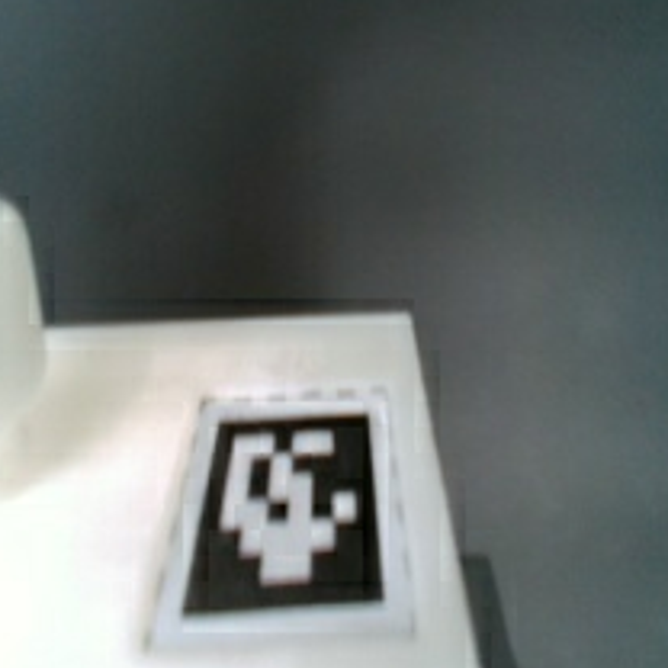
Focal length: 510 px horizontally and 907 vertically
Input: how far away is the point at (611,152) from the camera in this shot
Output: 134 millimetres
Input: Compute the depth of the point at (409,255) in camera coordinates.
Output: 140 millimetres
Input: How far is the point at (316,152) from the point at (550,647)?
Output: 122 millimetres
Input: Distance of the point at (611,152) relative to the point at (451,454)?
Output: 64 millimetres
Input: From where this photo was taken, how far away is the point at (316,152)?
Output: 133 millimetres
Input: From the camera's point of view, which is nearer: the point at (550,647) or the point at (525,364)?
Output: the point at (525,364)
Input: Please tell me the depth of the point at (582,428) as seen from the camera.
Output: 153 millimetres
